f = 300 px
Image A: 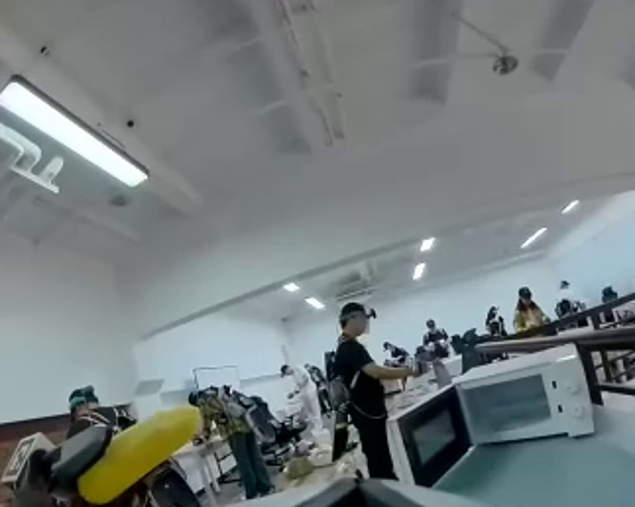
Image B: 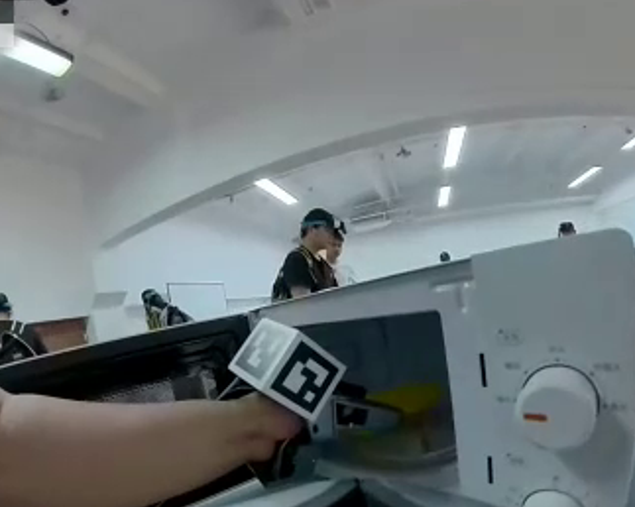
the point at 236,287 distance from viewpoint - 4.95 metres
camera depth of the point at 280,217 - 5.81 metres
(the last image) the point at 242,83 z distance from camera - 2.41 metres
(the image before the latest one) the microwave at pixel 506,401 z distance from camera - 0.74 metres
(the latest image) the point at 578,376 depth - 0.09 metres
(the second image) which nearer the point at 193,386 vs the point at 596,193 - the point at 193,386
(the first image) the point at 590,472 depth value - 0.37 metres
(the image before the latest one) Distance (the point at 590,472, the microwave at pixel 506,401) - 0.37 metres
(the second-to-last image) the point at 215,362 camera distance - 4.29 metres
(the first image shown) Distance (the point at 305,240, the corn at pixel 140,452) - 2.65 metres
